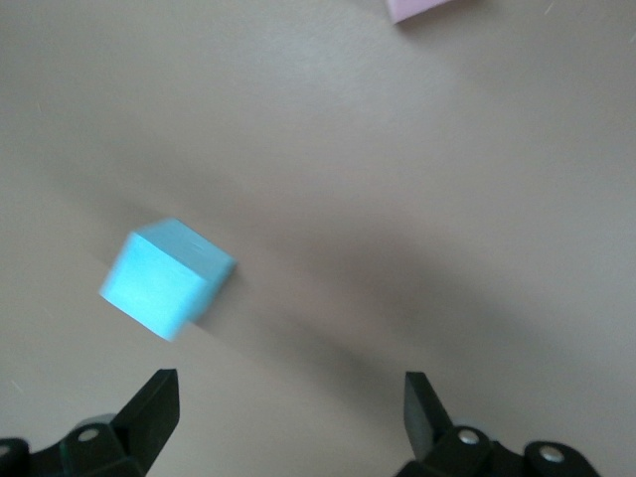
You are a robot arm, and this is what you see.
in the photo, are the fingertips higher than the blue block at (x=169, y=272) No.
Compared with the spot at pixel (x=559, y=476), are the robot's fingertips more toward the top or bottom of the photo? Top.
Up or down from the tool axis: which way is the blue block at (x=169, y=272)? Up.
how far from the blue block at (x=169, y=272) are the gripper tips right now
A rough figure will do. 6 inches.
